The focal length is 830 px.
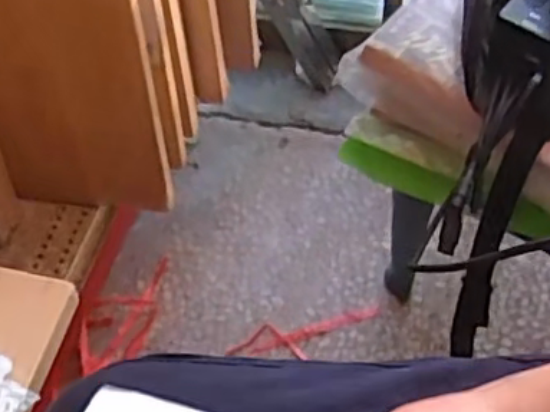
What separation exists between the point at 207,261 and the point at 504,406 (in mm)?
682

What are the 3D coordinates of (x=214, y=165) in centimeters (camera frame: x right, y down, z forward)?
(-8.2, -5.4, 118.3)

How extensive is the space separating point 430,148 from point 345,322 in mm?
366

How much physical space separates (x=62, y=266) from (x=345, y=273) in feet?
1.13

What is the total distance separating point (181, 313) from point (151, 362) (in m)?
0.50

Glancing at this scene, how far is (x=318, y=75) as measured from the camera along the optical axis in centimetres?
121.4

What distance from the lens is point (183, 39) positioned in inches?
35.84

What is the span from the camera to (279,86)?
1214mm

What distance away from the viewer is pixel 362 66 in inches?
28.56

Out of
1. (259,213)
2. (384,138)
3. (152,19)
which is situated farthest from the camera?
(259,213)

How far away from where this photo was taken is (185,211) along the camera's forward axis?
44.75 inches

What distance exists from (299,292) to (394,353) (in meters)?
0.14

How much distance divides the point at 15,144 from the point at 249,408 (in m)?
0.52

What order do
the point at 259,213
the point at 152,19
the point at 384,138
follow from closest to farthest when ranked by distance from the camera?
1. the point at 384,138
2. the point at 152,19
3. the point at 259,213

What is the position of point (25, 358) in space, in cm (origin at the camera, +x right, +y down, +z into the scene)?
(-18.3, 11.3, 62.6)

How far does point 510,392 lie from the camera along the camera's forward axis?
440 mm

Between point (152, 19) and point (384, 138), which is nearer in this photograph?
point (384, 138)

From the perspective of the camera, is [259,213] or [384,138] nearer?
[384,138]

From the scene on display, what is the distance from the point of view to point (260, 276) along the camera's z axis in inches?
41.90

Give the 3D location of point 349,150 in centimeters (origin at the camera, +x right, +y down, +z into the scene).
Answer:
(6.8, -4.9, 74.8)

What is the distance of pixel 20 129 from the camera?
0.91 meters

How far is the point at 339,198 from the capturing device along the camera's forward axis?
1116mm
